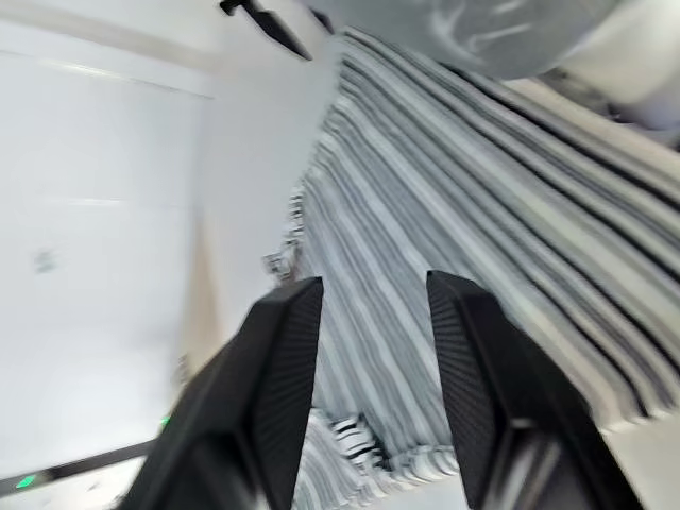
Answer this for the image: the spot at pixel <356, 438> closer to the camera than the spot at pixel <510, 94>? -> No.
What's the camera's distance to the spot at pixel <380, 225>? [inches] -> Maybe 10.9 inches.
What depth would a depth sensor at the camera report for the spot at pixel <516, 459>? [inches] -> It's about 2.3 inches away.
